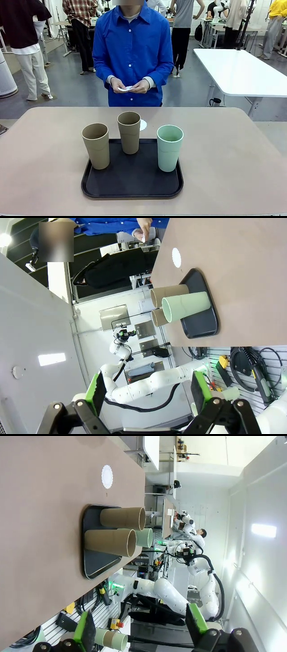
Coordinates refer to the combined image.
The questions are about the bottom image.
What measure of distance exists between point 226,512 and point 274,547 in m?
3.033

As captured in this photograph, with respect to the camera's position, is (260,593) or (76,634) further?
(260,593)

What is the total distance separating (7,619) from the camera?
0.260 metres

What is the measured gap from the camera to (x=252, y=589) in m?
3.066

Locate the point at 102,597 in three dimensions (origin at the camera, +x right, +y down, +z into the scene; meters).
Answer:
(-0.241, 0.309, 0.964)

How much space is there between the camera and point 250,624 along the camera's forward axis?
9.238 feet

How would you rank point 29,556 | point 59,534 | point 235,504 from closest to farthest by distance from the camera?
point 29,556
point 59,534
point 235,504

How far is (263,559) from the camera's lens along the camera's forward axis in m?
2.825

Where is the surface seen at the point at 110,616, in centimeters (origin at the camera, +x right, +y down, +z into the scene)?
(-23.2, 51.3, 115.1)

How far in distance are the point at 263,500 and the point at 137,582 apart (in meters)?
3.270

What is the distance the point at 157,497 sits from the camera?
5.252 m

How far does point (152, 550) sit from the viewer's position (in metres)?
2.461

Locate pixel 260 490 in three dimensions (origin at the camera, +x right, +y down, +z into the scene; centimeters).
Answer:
(248.3, -114.4, 298.3)

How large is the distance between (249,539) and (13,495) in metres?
4.283

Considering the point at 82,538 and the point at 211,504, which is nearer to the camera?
the point at 82,538

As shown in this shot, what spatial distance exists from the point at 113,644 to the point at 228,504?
18.444 ft

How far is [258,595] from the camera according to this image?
2.731m

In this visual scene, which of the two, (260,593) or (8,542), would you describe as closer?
(8,542)

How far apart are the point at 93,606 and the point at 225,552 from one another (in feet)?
17.909

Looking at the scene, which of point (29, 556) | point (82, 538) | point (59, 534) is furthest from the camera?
point (82, 538)

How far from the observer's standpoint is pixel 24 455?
0.275 metres

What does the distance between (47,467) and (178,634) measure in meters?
4.265

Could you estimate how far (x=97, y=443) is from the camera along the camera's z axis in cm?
54.5
